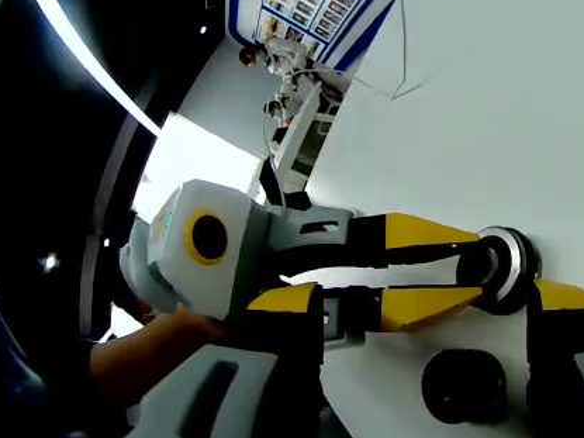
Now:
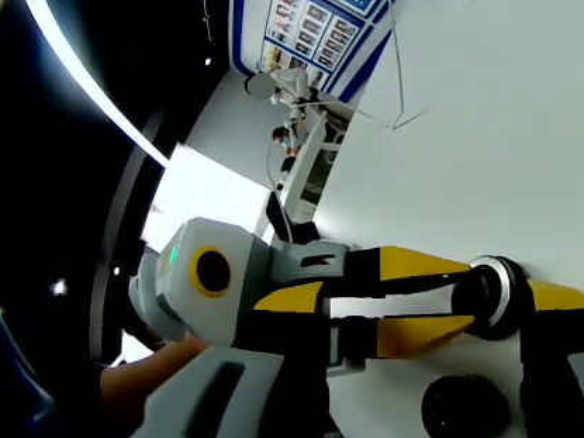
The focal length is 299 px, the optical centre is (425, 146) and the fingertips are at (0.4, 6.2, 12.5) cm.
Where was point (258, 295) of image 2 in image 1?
[253, 265]
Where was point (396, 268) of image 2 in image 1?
[401, 236]
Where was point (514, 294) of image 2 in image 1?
[524, 267]
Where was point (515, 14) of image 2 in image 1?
out of view
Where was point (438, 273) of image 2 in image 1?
[446, 243]
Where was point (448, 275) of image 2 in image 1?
[456, 245]
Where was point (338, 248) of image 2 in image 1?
[341, 214]
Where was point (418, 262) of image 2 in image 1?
[425, 231]
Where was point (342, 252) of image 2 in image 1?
[345, 219]
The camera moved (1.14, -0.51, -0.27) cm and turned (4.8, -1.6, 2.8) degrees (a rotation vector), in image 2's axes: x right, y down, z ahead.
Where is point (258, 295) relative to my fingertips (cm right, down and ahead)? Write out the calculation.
Same point in image 1: (253, 265)
Lens distortion: too large to triangulate
Depth: about 14.7 cm
Right of the camera: about -10.3 cm
Down from the camera: about 9.2 cm
From the fingertips = (right, down, depth) - fingertips = (-10.3, 9.2, 14.7) - (0.4, 6.2, 12.5) = (-10.7, 3.0, 2.2) cm
Would the fingertips close on that exact spot? no
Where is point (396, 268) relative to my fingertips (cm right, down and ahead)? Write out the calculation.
Same point in image 1: (401, 236)
Lens distortion: too large to triangulate
Depth: about 14.2 cm
Right of the camera: about -1.5 cm
Down from the camera: about 6.2 cm
From the fingertips = (right, down, depth) - fingertips = (-1.5, 6.2, 14.2) - (0.4, 6.2, 12.5) = (-1.9, 0.0, 1.7) cm
Would the fingertips close on that exact spot? no
